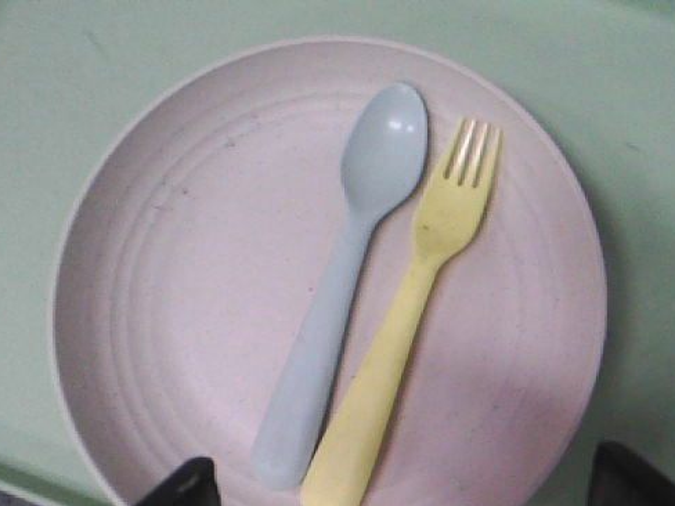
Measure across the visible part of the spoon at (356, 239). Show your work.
True size ≈ 16.2 cm
Opposite edges: (274, 488), (408, 86)
Apparent size = √((408 − 274)² + (488 − 86)²) = 424 px
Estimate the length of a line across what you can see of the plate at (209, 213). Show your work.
True size ≈ 19.6 cm
Opposite edges: (99, 169), (563, 451)
Apparent size = √((563 − 99)² + (451 − 169)²) = 543 px
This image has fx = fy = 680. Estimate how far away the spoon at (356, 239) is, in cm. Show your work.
Depth = focal length × true size / apparent size = 680 × 16.2 / 424 = 26.0 cm
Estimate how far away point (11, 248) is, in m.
0.281
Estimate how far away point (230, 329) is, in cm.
26.6
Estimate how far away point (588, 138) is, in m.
0.276
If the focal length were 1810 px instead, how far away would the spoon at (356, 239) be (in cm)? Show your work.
Depth = focal length × true size / apparent size = 1810 × 16.2 / 424 = 69.2 cm
